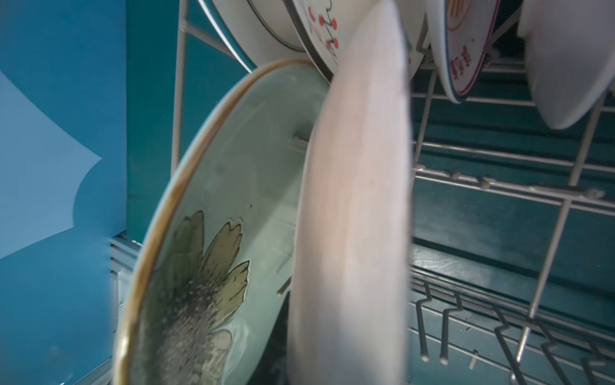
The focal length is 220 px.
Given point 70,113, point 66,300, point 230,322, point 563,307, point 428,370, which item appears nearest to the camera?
point 230,322

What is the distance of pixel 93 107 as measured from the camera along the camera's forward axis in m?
0.383

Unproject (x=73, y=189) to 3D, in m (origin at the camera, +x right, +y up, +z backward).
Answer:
(-0.424, 0.006, -0.397)

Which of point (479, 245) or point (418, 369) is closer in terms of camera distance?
point (479, 245)

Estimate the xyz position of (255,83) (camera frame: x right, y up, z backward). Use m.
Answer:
(-0.019, 0.038, -0.079)

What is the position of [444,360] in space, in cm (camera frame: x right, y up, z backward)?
(4.9, -5.6, -8.1)

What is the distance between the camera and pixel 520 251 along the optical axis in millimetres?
207

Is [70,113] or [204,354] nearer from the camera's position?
[204,354]

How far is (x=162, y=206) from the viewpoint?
0.062 metres

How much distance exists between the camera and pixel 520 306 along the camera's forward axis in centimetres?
21.5

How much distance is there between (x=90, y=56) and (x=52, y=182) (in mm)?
211

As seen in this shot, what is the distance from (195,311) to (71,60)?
49.3 centimetres

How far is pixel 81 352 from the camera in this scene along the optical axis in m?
0.488

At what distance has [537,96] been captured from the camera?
0.110 m

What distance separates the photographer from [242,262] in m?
0.121

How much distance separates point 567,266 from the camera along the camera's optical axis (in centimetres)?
19.6

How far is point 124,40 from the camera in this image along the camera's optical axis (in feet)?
1.237

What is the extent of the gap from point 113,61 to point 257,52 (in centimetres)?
45.7

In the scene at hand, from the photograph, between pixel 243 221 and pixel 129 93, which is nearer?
pixel 243 221

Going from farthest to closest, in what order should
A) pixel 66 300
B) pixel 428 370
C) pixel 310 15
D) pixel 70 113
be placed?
pixel 66 300 > pixel 70 113 > pixel 428 370 > pixel 310 15

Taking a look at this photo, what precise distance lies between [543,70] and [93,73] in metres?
0.575

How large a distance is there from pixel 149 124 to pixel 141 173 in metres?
0.089

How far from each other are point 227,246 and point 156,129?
1.238 feet
